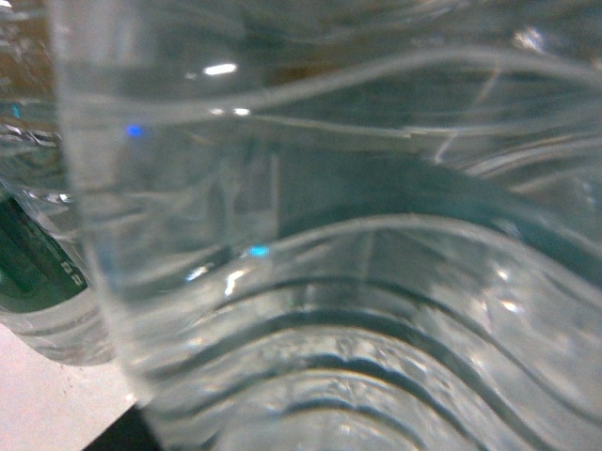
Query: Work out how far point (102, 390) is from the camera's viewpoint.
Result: 19.3 centimeters
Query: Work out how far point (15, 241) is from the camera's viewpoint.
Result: 12.9 centimeters
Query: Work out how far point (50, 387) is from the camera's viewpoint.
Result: 19.5 centimeters
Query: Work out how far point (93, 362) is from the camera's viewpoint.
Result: 19.8 centimeters
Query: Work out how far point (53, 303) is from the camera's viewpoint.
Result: 15.4 centimeters
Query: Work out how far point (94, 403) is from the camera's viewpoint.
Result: 18.8 centimeters
